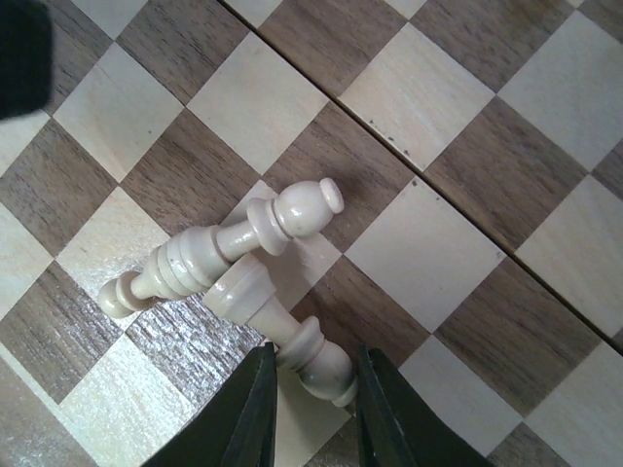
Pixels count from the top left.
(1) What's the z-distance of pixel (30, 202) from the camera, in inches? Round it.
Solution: Depth: 4 inches.
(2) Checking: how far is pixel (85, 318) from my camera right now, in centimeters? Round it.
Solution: It's roughly 11 centimeters from the lens.
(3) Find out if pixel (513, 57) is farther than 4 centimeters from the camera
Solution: Yes
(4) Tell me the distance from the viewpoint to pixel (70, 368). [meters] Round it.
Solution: 0.11 meters, roughly.
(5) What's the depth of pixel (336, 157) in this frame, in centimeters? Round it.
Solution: Its depth is about 10 centimeters.
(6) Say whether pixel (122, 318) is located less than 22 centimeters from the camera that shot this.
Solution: Yes
